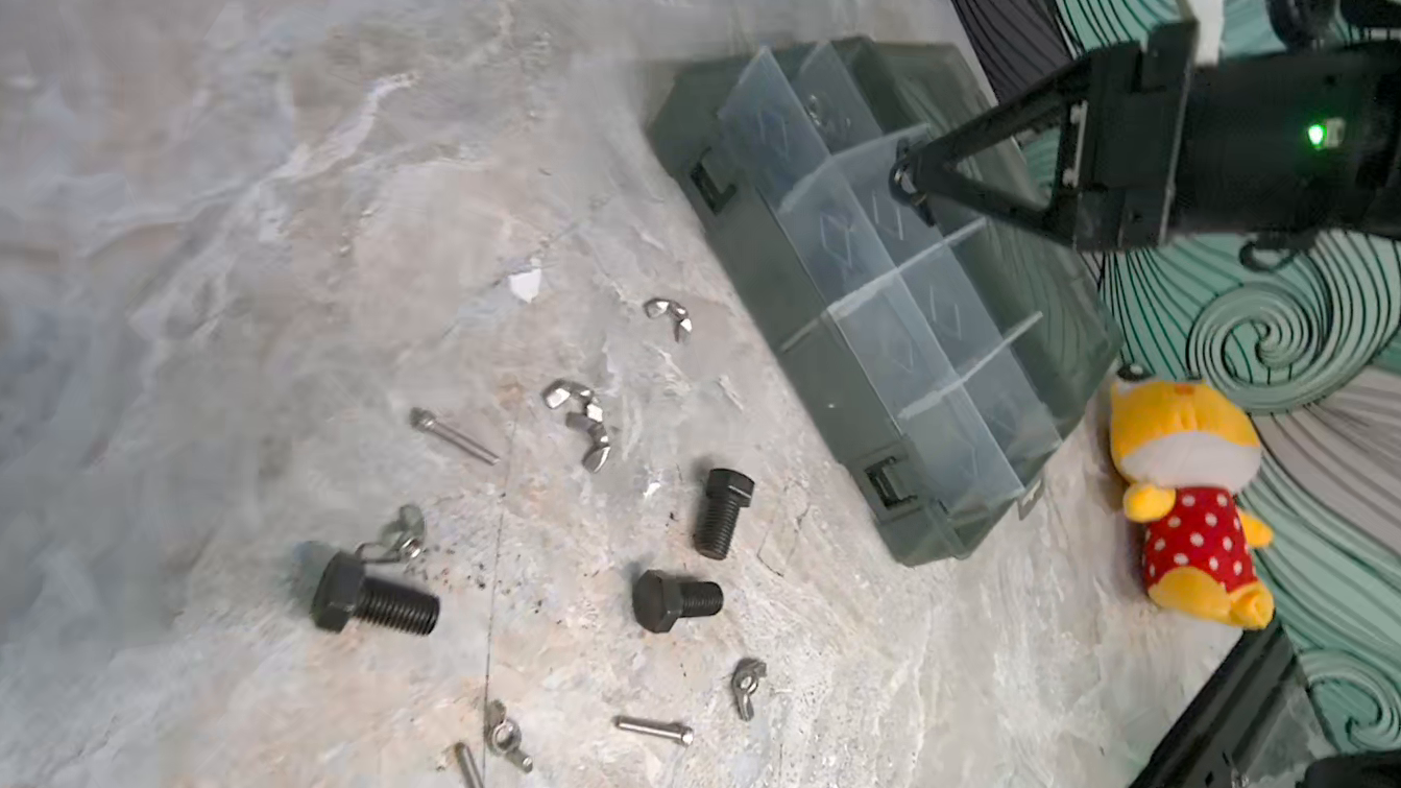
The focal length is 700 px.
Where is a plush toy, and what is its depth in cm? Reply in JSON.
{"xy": [1181, 432], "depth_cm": 54.1}
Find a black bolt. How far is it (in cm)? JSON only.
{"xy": [382, 602], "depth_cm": 25.7}
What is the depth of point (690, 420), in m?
0.38
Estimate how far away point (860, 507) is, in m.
0.42
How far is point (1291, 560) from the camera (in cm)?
66.1
